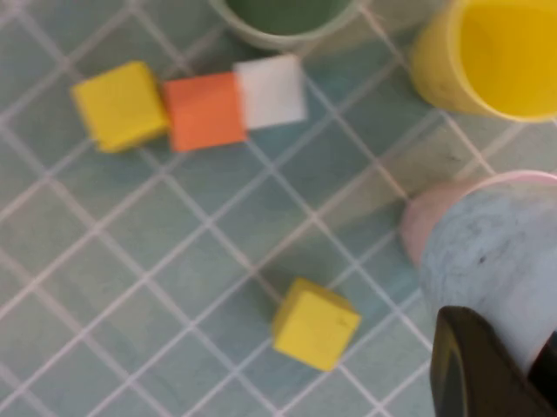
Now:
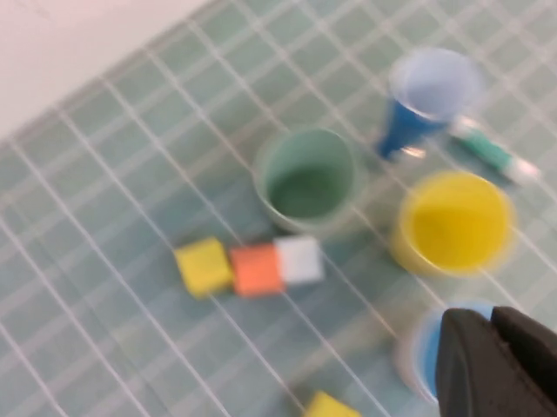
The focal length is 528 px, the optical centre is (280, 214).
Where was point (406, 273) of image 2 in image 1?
[431, 109]
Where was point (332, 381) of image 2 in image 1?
[317, 263]
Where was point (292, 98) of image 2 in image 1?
out of view
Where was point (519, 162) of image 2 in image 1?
out of view
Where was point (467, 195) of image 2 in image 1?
out of view
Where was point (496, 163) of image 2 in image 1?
out of view
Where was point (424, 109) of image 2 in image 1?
out of view
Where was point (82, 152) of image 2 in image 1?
out of view
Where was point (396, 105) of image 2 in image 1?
out of view
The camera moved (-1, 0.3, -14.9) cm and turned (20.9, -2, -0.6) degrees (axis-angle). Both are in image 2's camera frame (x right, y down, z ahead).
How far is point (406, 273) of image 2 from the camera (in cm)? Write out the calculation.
In image 1: (431, 109)
Lens distortion: small
Corrected for the turn = (431, 109) rotated by (-20.9, 2, 0.6) degrees = (451, 305)
Shift in x = 451 - 406 = 45 px
Pixels from centre = 451 - 280 = 171 px
Depth = (focal length * move right - pixels from centre * move ahead) / shift = (528 * (-1) - 171 * (-14.9)) / 45 = (-528 - (-2547.9)) / 45 = 2019.9 / 45 = 44.9 cm
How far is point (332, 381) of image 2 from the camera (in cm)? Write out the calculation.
In image 1: (317, 263)
Lens distortion: small
Corrected for the turn = (317, 263) rotated by (-20.9, 2, 0.6) degrees = (339, 475)
Shift in y = 475 - 381 = 94 px
Pixels from centre = 475 - 214 = 261 px
Depth = (focal length * move down - pixels from centre * move ahead) / shift = (528 * 0.3 - 261 * (-14.9)) / 94 = (158.4 - (-3888.9)) / 94 = 4047.3 / 94 = 43.1 cm
